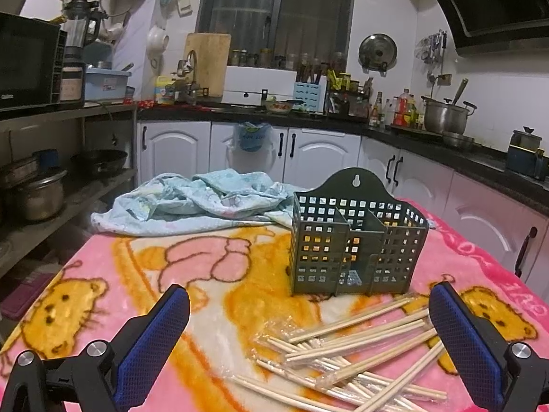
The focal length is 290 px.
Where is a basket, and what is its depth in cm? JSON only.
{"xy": [356, 238], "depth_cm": 36.8}
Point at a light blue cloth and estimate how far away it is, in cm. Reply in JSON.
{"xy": [172, 204], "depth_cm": 52.7}
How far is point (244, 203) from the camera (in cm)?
57.8
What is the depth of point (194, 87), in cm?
170.3
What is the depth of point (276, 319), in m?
0.328
